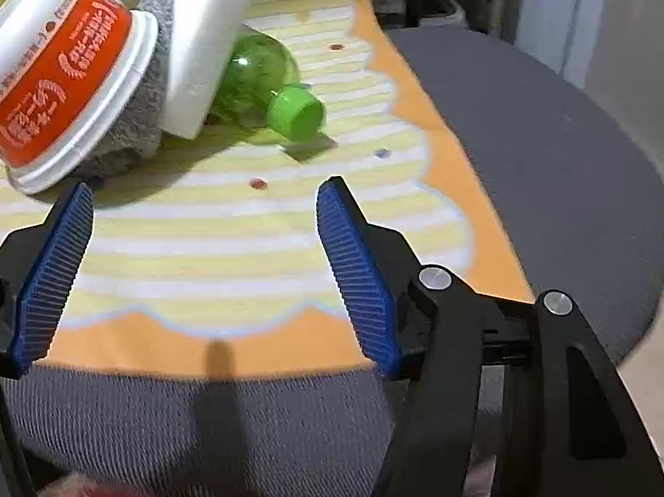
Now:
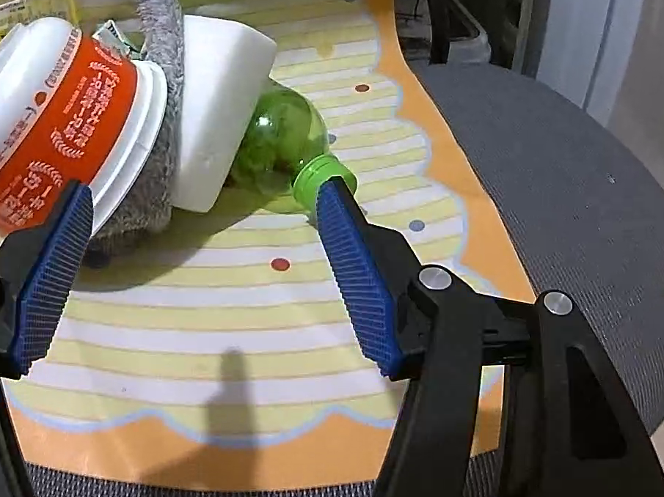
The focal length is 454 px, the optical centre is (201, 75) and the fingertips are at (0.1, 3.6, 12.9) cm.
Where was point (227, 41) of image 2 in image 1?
out of view
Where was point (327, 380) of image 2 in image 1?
[300, 277]
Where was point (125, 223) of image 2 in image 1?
[119, 140]
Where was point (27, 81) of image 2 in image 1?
[37, 16]
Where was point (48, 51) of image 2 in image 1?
out of view
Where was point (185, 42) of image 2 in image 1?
out of view
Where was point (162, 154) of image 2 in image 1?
[152, 82]
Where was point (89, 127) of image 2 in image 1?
[91, 53]
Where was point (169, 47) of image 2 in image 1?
out of view
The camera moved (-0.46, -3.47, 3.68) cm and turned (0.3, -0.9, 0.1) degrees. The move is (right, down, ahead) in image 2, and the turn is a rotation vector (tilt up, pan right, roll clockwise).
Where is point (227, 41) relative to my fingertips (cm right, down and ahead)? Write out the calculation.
Match in image 1: out of view, so can't triangulate
Estimated depth ≈ 23.7 cm
Right of the camera = (x - centre x) * depth / focal length = (227 - 201) * 23.7 / 454 = 1.4 cm
Down from the camera = (y - centre y) * depth / focal length = (41 - 75) * 23.7 / 454 = -1.8 cm
Offset = (right, down, depth) - fingertips = (1.4, -1.8, 23.7) - (0.1, 3.6, 12.9) = (1.3, -5.4, 10.8) cm
Between the fingers? no
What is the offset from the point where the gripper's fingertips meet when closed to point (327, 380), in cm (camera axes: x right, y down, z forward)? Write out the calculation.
Match in image 1: (300, 277)
Lens distortion: too large to triangulate
Estimated depth ≈ 15.9 cm
Right of the camera ≈ 5.5 cm
Down from the camera ≈ 13.2 cm
Offset = (right, down, depth) - fingertips = (5.5, 13.2, 15.9) - (0.1, 3.6, 12.9) = (5.4, 9.6, 3.0) cm
Between the fingers? no
